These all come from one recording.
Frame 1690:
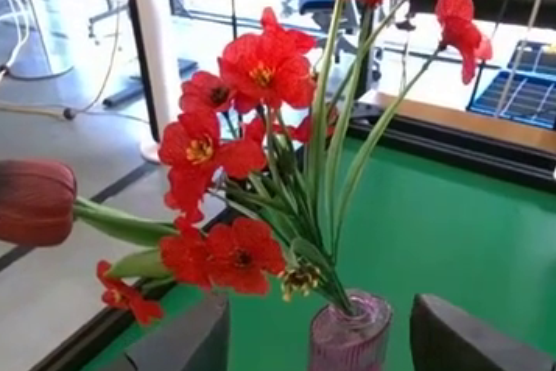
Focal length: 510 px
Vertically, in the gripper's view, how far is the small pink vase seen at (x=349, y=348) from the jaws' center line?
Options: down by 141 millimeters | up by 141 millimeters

down by 141 millimeters

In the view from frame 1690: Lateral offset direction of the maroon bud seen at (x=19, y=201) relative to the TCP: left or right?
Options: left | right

left

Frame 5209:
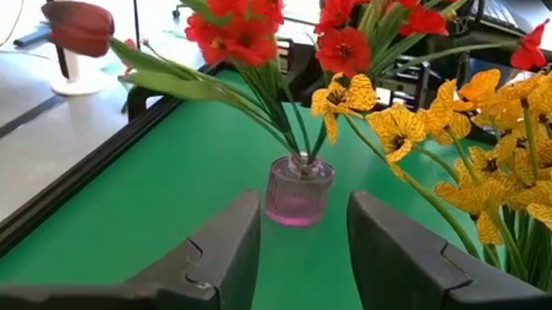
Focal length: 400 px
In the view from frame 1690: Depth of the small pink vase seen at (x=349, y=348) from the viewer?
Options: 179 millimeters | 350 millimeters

350 millimeters

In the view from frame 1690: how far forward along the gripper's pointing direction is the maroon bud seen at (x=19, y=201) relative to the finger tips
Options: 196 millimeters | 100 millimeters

100 millimeters

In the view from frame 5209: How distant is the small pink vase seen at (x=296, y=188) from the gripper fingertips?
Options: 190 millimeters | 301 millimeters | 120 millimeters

301 millimeters

